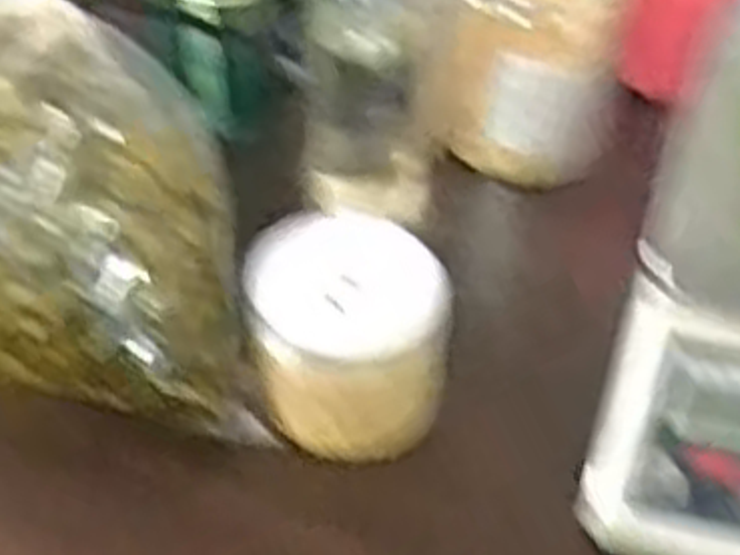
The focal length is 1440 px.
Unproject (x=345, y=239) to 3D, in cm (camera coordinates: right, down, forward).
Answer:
(-1.1, -1.7, 64.3)

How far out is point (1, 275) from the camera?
629 mm

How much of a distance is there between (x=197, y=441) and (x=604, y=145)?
280mm

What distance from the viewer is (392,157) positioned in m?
0.77

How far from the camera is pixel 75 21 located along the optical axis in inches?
26.82

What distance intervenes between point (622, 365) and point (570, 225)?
18.2 cm

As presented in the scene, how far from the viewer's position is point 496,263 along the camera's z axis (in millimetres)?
790

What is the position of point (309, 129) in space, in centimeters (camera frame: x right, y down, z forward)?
(-3.2, -7.8, 76.0)

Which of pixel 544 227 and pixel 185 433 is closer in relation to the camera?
pixel 185 433

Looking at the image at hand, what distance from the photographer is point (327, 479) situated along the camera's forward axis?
65.6 cm

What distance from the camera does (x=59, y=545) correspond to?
64.3 centimetres

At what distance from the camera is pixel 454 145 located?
2.510 feet

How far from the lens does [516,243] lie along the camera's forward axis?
2.582ft

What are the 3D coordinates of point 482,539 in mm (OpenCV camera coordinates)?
(50, 116, 631)

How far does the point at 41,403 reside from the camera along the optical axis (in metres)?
0.66

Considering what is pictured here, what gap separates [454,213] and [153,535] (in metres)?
0.25

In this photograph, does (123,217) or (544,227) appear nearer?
(123,217)

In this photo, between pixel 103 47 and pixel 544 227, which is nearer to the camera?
pixel 103 47

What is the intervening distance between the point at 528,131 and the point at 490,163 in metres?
0.03

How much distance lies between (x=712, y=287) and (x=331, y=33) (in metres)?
0.23

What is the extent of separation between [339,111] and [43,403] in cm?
21.9
